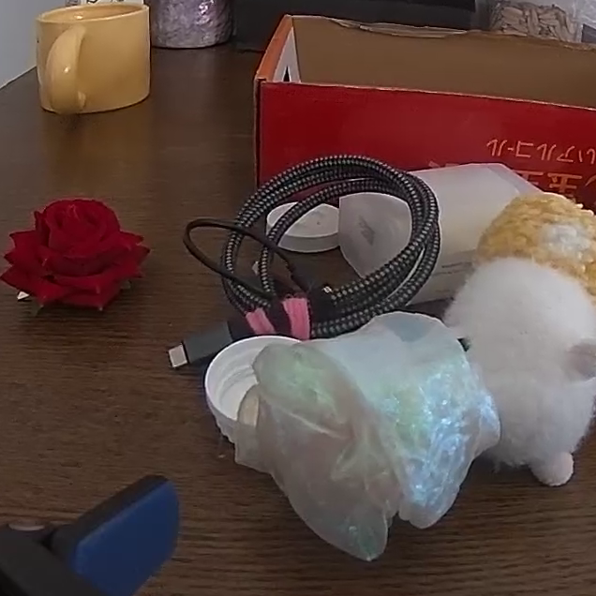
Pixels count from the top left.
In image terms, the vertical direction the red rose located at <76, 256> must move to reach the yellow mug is up.
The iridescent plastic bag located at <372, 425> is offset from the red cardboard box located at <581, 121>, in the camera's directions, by 10.0 cm left, 12.5 cm down and 18.5 cm back.
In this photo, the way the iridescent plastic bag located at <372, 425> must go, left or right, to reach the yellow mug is left.
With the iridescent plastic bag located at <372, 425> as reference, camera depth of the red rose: farther.
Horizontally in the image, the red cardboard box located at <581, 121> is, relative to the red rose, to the right.
